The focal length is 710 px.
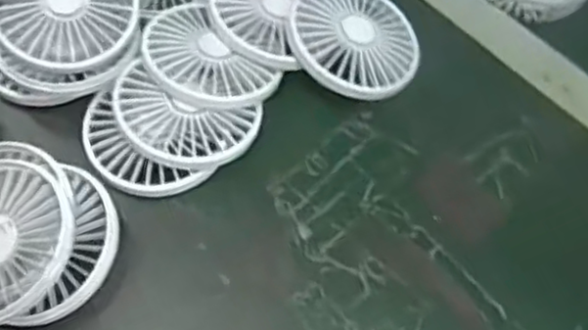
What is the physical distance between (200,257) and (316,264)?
6.6 cm

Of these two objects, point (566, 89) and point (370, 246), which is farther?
point (566, 89)

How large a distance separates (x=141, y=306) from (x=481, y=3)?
314 mm

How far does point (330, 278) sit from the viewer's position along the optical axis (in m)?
0.399

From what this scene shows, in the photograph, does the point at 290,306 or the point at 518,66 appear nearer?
the point at 290,306

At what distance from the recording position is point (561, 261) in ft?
1.334

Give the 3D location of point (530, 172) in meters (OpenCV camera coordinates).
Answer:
(0.144, 0.005, 0.432)

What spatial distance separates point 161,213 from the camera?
0.413m

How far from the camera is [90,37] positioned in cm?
43.5

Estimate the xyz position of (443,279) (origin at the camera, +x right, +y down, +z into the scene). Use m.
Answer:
(0.084, 0.064, 0.400)

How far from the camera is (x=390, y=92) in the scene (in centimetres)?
43.7

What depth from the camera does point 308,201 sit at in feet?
1.376

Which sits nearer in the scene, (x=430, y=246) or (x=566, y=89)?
(x=430, y=246)

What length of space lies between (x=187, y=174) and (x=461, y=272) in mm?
166

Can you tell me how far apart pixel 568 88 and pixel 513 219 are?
0.113m

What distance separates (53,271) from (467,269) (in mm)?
224

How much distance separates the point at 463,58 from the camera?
18.56 inches

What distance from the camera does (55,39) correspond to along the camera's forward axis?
42.5 cm

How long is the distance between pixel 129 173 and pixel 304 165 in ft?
0.340

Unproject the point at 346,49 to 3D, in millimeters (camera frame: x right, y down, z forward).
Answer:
(32, -71, 433)

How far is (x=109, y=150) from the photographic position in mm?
419
